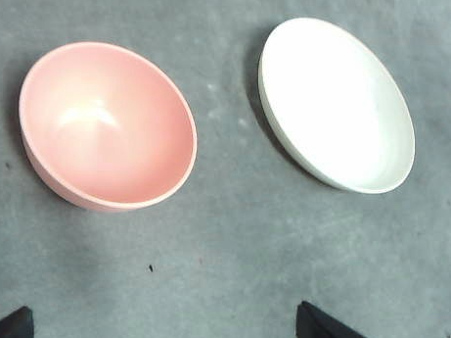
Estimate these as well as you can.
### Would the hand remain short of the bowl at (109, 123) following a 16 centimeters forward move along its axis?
yes

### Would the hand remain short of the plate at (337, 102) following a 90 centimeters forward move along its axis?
no

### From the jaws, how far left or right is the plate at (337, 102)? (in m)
0.19 right

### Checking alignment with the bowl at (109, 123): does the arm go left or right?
left

